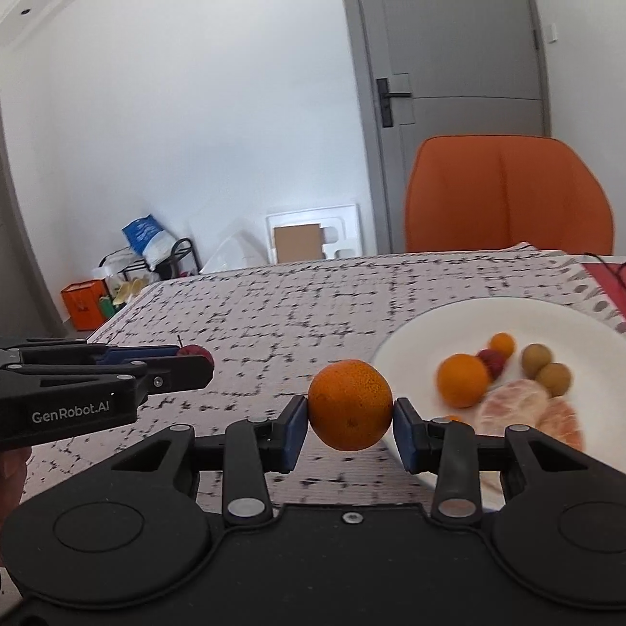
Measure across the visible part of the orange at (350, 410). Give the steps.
Real size ≈ 3.7 cm
Endpoints: (347, 360), (354, 450)
Apparent size = √((354 - 347)² + (450 - 360)²) = 90 px
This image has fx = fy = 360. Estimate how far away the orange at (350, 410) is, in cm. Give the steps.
Depth = focal length × real size / apparent size = 360 × 3.7 / 90 = 14.8 cm
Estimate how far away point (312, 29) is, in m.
1.241
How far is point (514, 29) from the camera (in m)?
1.112
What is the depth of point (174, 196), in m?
1.738
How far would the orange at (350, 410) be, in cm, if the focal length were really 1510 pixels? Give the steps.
Depth = focal length × real size / apparent size = 1510 × 3.7 / 90 = 62.1 cm
